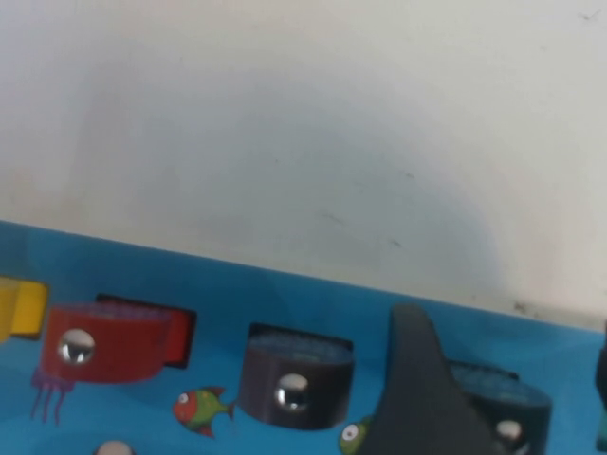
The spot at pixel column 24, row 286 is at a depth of 14.1 cm.
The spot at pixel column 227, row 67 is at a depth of 15.7 cm.
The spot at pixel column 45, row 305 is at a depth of 14.4 cm.
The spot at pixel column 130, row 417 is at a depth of 14.5 cm.
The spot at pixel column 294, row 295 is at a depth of 14.3 cm.
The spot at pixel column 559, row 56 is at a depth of 15.5 cm.
